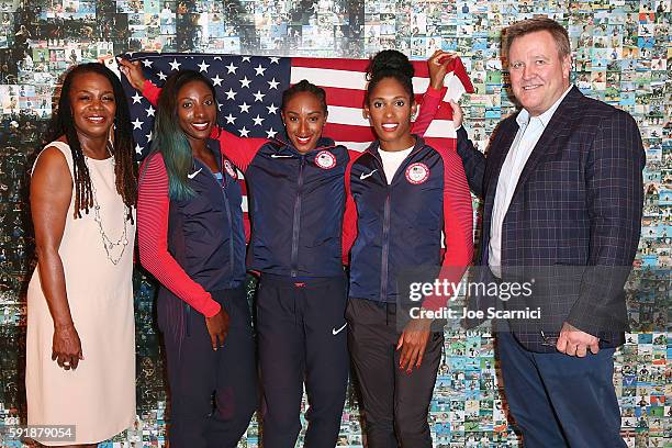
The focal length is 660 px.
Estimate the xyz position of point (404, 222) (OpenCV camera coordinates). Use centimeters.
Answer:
(26, -1, 252)

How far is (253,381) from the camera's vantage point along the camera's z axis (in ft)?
8.99

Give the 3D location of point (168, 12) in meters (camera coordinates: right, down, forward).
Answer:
(-0.80, -1.01, 3.17)

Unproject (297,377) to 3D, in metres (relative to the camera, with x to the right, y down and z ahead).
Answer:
(-0.16, 0.61, 2.64)

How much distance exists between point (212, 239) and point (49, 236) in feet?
1.90

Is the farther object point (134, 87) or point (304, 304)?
point (134, 87)

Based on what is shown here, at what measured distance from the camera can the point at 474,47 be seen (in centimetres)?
322

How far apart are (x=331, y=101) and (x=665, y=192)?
1.74 m

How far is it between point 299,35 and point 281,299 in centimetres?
136

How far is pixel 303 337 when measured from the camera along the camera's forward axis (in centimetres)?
263

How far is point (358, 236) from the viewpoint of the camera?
2596 millimetres

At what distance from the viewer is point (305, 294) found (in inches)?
102

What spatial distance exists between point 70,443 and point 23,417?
3.62 ft

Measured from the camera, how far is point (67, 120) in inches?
96.5

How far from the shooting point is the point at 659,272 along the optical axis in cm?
335

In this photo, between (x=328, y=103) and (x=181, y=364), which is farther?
(x=328, y=103)

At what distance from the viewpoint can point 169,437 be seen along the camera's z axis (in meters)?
2.62

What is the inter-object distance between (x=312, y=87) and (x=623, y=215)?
4.23 feet

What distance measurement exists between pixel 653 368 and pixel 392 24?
218cm

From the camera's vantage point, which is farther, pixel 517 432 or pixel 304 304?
pixel 517 432

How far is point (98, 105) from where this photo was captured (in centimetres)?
245
